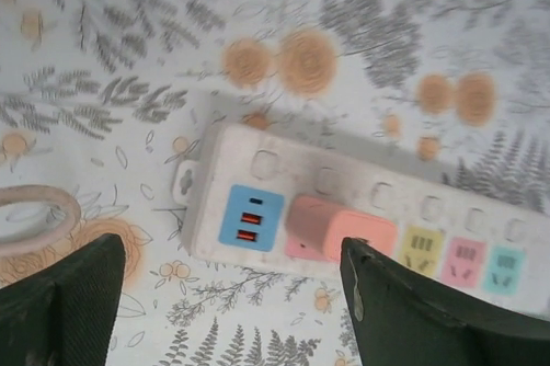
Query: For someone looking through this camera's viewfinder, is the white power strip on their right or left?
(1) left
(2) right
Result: 2
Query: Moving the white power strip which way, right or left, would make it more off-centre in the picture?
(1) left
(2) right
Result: 2
